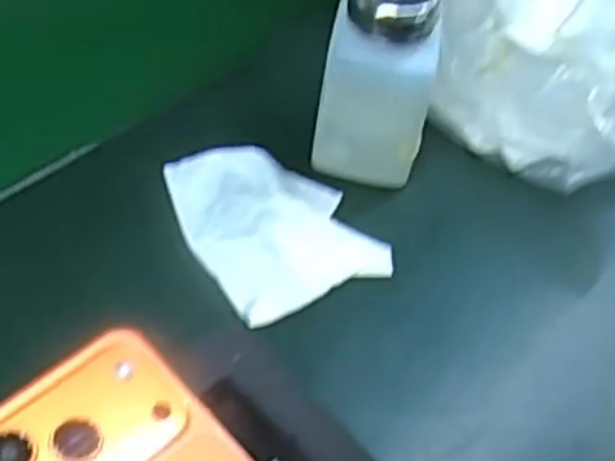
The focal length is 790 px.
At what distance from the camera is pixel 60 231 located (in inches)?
15.90

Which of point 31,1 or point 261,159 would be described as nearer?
point 261,159

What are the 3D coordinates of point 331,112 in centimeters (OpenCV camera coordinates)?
(1.3, -5.5, 38.2)

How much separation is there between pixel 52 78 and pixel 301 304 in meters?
0.55

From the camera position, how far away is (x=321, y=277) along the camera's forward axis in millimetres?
376

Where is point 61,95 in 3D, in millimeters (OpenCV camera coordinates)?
(-240, -132, 836)

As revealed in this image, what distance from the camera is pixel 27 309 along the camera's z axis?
38.8cm

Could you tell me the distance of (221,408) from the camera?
0.31 meters

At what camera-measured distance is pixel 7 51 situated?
2.648ft

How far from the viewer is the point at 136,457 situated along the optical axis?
28.2 centimetres

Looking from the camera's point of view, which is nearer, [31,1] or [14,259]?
[14,259]

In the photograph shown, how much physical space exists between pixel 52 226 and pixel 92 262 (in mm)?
27

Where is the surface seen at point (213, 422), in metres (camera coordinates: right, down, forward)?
(-0.034, 0.071, 0.292)

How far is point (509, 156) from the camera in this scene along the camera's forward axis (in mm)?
425

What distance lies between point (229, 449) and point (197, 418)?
0.02m

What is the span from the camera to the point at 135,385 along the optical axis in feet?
0.95

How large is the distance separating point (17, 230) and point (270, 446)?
17.4 cm

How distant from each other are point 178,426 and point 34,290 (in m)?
0.14

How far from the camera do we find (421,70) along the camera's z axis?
35.9cm

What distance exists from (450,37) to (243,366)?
228 millimetres
